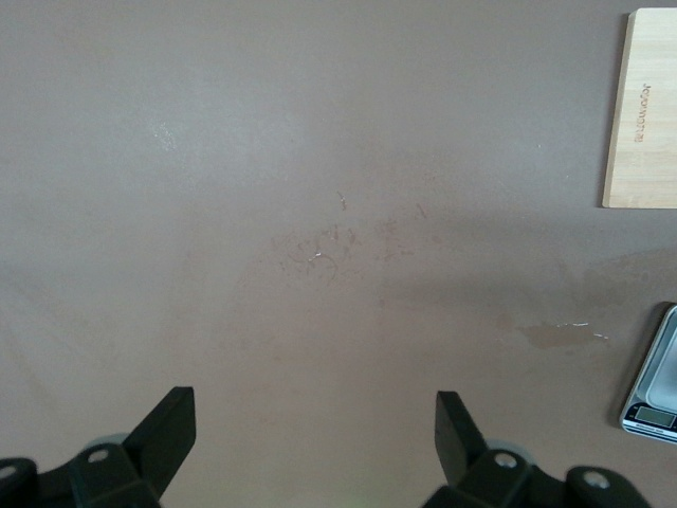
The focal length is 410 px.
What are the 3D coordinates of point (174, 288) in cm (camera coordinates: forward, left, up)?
(59.7, 24.5, -4.4)

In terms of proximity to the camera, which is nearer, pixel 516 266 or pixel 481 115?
pixel 481 115

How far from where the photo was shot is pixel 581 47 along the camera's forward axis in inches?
20.33

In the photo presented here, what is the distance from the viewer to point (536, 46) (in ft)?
1.70

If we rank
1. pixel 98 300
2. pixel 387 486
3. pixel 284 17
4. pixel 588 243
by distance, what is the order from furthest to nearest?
1. pixel 387 486
2. pixel 98 300
3. pixel 588 243
4. pixel 284 17

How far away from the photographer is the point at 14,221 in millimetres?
584

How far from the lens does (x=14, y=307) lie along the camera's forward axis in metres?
0.61

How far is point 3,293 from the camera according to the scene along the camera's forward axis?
60.7 centimetres

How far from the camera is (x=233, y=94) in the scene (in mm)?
541

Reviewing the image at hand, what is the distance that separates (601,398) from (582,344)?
9.4 cm

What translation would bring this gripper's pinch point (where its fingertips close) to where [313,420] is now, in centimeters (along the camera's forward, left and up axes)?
(46.9, 3.3, -18.9)

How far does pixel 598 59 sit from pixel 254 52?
44.1 cm

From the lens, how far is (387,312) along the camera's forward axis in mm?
594

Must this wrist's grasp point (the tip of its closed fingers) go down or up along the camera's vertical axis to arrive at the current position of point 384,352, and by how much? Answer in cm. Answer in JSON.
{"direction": "down", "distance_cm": 7.7}

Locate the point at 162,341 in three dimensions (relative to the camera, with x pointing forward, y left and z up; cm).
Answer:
(61.5, 27.0, -12.5)

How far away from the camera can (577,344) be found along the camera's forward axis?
1.954ft

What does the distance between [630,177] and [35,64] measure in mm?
804

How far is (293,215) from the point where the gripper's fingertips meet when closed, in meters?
0.43

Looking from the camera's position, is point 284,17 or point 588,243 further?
point 588,243

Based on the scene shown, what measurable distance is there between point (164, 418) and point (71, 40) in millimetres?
606

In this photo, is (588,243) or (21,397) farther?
(21,397)

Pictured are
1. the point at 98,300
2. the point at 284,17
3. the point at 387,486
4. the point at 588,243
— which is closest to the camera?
the point at 284,17

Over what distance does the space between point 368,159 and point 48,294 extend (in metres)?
0.51

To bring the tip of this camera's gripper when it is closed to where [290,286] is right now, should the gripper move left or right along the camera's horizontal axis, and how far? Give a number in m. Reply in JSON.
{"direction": "left", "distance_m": 0.064}

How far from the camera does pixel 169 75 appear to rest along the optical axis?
538 millimetres

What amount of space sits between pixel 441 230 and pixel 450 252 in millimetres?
34

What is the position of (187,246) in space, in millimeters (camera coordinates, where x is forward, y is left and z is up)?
(584, 220, 18)
